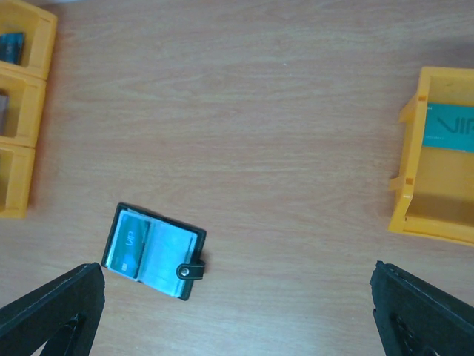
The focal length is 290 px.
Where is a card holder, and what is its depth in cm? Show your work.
Location: (153, 250)
Edge pixels: (145, 284), (168, 218)
Size in pixels = √((168 - 145)² + (284 - 218)²) = 70 px
Physical size ≈ 10.3 cm
Distance from the camera = focal length · physical size / size in pixels = 290 · 10.3 / 70 = 42.7 cm
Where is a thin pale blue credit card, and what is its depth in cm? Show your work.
Location: (449, 122)
Edge pixels: (448, 148), (452, 105)
Size in pixels = √((452 - 448)² + (148 - 105)²) = 43 px
Physical size ≈ 5.3 cm
Distance from the camera = focal length · physical size / size in pixels = 290 · 5.3 / 43 = 35.7 cm
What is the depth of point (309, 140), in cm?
40.3
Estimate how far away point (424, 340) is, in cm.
6.9
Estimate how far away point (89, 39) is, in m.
0.524
